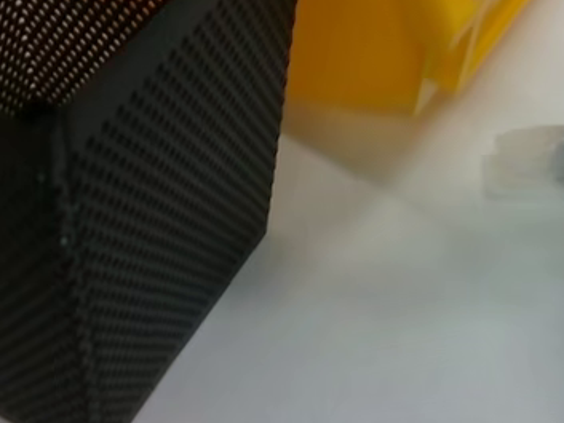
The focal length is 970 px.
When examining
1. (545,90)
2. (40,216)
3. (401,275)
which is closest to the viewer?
(40,216)

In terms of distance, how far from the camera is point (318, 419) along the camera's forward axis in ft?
0.716

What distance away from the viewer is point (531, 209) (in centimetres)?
25.6

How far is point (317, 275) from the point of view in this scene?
0.240 metres

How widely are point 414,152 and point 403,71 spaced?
4.4cm

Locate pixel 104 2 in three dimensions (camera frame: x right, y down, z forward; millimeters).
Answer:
(-38, -45, 210)

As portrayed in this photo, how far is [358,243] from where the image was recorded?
24.6cm

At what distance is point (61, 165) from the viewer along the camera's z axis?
0.128 meters

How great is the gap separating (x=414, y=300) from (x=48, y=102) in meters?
0.103

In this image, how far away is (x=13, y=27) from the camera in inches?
8.92

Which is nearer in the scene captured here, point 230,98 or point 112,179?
point 112,179

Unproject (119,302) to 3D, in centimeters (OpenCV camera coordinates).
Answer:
(-2.8, 1.6, 17.1)

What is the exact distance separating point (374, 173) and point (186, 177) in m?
0.097

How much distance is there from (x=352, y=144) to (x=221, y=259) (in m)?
0.063

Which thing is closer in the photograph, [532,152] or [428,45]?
[428,45]

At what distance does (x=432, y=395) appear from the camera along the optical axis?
223mm

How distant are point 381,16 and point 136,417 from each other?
103mm

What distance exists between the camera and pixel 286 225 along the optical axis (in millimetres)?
248

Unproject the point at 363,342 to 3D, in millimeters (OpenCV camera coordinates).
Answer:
(19, 31, 230)

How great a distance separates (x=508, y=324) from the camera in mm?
235

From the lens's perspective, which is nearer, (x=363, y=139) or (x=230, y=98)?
(x=230, y=98)

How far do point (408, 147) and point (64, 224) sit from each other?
145 mm

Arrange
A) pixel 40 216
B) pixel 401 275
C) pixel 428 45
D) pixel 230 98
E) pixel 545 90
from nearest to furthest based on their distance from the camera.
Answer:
pixel 40 216 < pixel 230 98 < pixel 428 45 < pixel 401 275 < pixel 545 90
